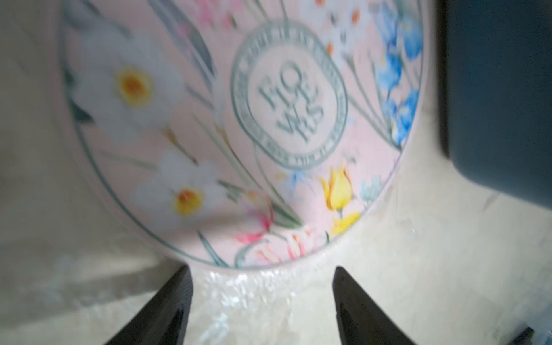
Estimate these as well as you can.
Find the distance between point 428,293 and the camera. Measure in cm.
19.3cm
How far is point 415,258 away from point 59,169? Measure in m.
0.229m
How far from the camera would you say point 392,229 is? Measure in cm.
14.2cm
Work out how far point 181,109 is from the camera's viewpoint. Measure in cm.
7.2cm
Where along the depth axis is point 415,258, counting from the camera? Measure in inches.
6.5in
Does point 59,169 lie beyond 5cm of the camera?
yes
